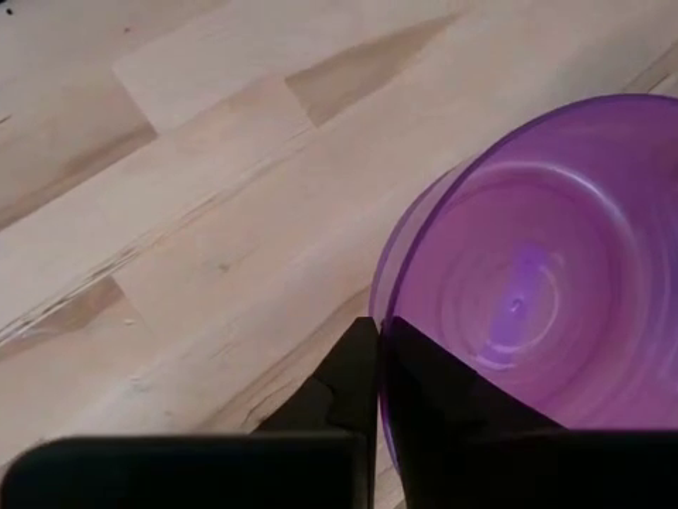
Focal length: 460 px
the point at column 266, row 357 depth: 22.8 cm
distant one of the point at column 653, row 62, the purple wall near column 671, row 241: the point at column 653, row 62
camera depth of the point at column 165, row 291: 22.2 cm
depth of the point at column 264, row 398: 22.6 cm
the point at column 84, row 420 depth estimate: 20.8 cm
